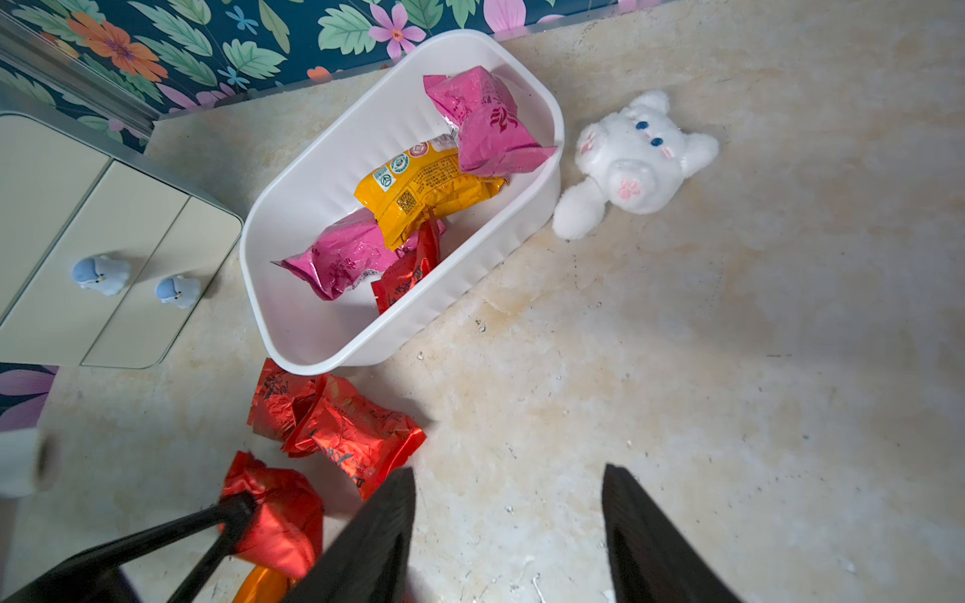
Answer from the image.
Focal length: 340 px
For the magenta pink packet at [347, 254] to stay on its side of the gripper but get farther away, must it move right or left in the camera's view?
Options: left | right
left
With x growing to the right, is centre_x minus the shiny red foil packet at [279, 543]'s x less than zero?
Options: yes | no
no
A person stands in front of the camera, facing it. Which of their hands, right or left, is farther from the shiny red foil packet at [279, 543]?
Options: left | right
left
